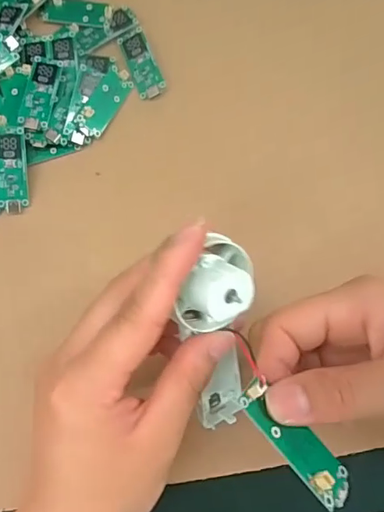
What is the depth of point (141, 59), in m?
0.312
